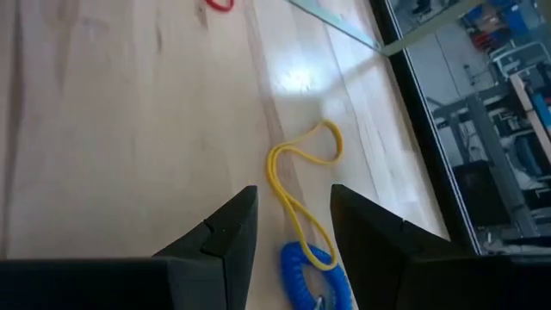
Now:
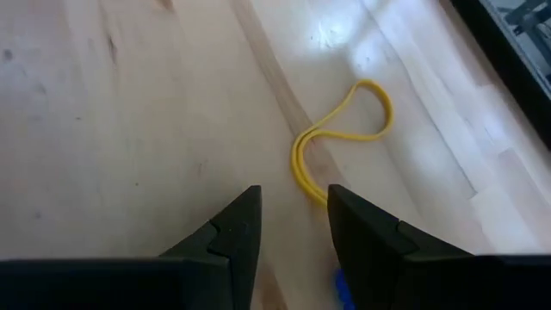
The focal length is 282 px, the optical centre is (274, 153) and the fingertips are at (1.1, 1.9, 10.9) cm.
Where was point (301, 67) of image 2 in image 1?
[287, 98]
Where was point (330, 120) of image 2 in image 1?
[298, 142]
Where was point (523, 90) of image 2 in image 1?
[433, 165]
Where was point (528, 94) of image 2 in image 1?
[436, 168]
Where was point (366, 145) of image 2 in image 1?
[319, 166]
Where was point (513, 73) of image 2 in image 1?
[429, 151]
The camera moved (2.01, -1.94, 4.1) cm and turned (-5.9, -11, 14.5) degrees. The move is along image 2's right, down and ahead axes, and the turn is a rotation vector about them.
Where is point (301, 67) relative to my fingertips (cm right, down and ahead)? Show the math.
Match in image 1: (287, 98)
Lens distortion: small
Without the rotation = (287, 98) rotated by (5.9, 11, -14.5) degrees = (324, 57)
Shift in x = 324 - 301 = 23 px
Pixels from centre = 324 - 274 = 50 px
Depth = (focal length * move right - pixels from centre * move ahead) / shift = (282 * 2.01 - 50 * 4.1) / 23 = (566.82 - 205) / 23 = 361.82 / 23 = 15.7 cm
Right of the camera = (x - centre x) * depth / focal length = (301 - 274) * 15.7 / 282 = 1.5 cm
Down from the camera = (y - centre y) * depth / focal length = (67 - 153) * 15.7 / 282 = -4.8 cm
From the fingertips = (right, down, depth) - fingertips = (1.5, -4.8, 15.7) - (1.1, 1.9, 10.9) = (0.4, -6.7, 4.8) cm
Between the fingers? no
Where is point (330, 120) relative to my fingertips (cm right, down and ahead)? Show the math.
Match in image 1: (298, 142)
Lens distortion: small
Without the rotation = (298, 142) rotated by (5.9, 11, -14.5) degrees = (347, 99)
Shift in y = 99 - 120 = -21 px
Pixels from centre = 99 - 153 = -54 px
Depth = (focal length * move down - pixels from centre * move ahead) / shift = (282 * (-1.94) - (-54) * 4.1) / (-21) = (-547.08 - (-221.4)) / (-21) = -325.68 / (-21) = 15.5 cm
Right of the camera = (x - centre x) * depth / focal length = (330 - 274) * 15.5 / 282 = 3.1 cm
Down from the camera = (y - centre y) * depth / focal length = (120 - 153) * 15.5 / 282 = -1.8 cm
From the fingertips = (right, down, depth) - fingertips = (3.1, -1.8, 15.5) - (1.1, 1.9, 10.9) = (2.0, -3.7, 4.6) cm
Between the fingers? no
